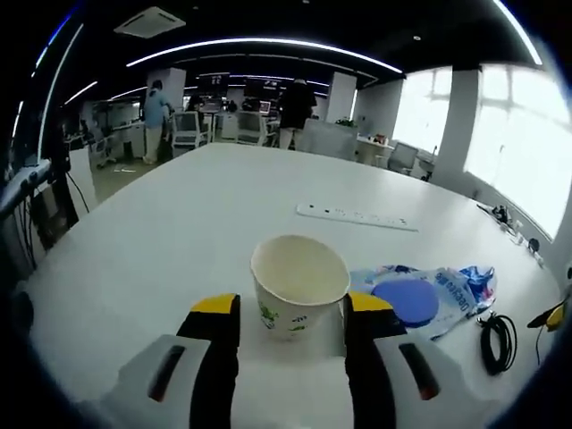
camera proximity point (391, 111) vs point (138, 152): Point (138, 152).
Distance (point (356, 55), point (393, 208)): 14 feet.
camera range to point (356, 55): 9 feet.
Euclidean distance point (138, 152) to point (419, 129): 19 feet.
